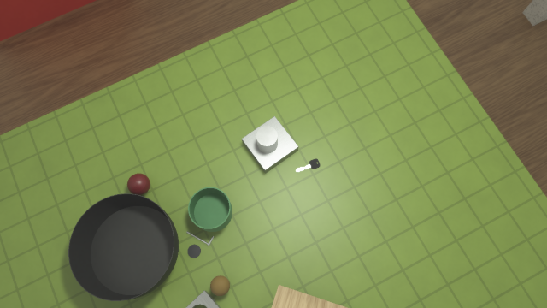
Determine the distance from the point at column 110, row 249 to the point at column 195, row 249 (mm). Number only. 160
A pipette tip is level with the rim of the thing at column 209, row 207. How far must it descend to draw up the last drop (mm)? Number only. 43
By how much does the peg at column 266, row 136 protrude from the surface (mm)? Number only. 46
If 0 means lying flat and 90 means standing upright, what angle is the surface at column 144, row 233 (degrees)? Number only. 0
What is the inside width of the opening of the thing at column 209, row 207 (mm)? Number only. 73
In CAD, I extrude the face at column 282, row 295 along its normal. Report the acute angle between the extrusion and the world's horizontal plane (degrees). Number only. 38
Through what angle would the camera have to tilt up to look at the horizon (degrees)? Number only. 73
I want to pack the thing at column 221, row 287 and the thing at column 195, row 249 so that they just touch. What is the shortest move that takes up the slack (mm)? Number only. 54
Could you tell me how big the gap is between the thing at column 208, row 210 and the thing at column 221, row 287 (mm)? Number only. 82
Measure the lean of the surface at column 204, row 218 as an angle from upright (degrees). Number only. 90
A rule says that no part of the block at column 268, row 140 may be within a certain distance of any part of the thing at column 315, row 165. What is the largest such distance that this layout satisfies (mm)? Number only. 29
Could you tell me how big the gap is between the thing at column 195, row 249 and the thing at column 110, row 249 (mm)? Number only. 17
